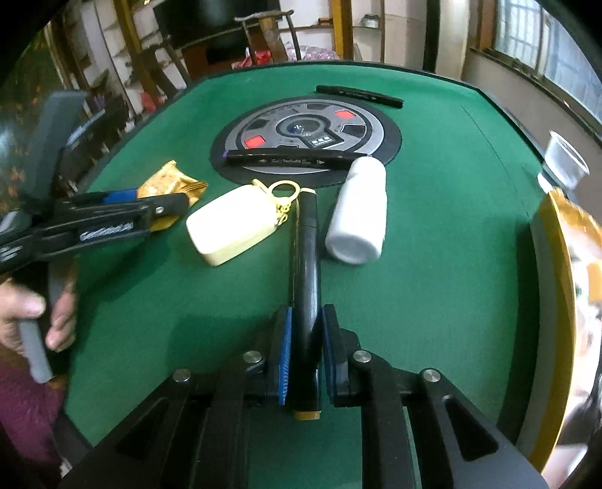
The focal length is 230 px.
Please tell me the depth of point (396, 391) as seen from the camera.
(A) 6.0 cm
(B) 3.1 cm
(A)
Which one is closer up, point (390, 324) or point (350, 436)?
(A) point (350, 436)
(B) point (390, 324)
(A)
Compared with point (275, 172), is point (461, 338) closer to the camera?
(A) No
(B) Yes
(B)
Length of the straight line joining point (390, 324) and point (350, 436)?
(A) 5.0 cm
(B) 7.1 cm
(B)
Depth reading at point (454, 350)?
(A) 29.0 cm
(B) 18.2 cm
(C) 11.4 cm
(C)
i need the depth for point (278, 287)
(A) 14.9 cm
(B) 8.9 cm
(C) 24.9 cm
(A)
